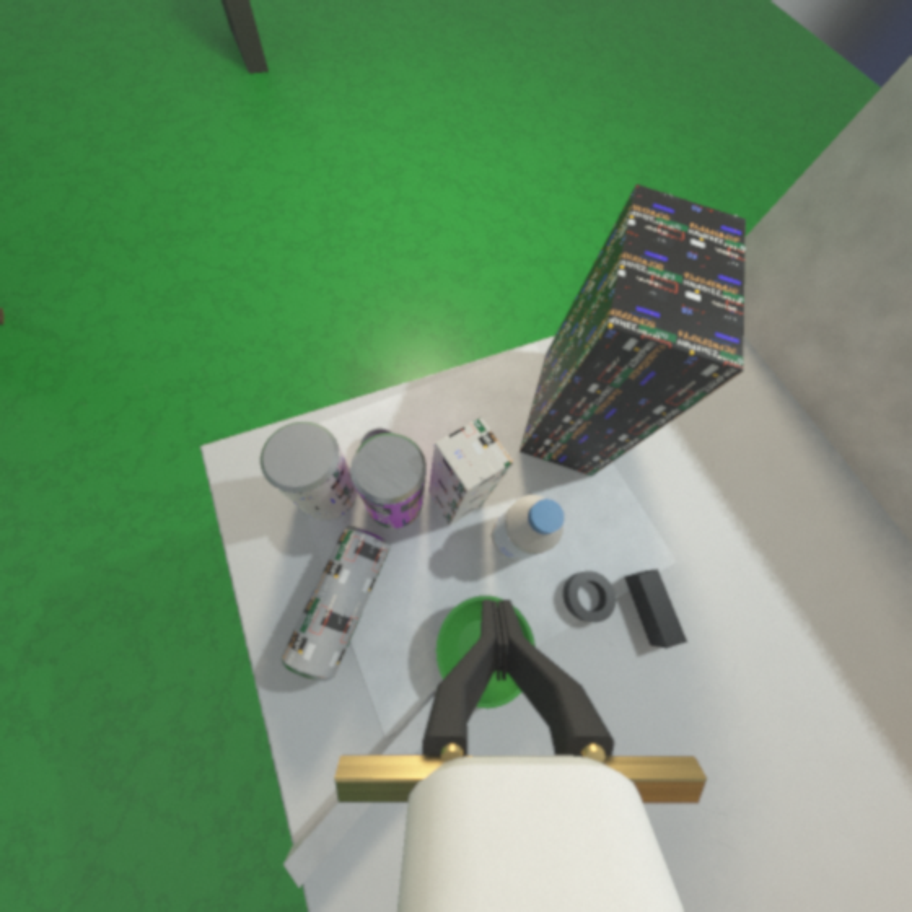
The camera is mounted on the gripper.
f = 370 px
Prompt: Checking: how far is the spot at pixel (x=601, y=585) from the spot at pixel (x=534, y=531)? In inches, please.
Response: 5.3

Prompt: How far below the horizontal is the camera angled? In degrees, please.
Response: 68

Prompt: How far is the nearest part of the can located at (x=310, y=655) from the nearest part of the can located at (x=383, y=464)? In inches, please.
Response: 0.6

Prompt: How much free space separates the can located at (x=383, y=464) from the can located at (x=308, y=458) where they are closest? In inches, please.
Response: 0.4

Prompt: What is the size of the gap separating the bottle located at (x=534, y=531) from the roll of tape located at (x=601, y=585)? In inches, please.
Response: 1.9

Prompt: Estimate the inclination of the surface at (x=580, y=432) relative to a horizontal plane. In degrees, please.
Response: 90

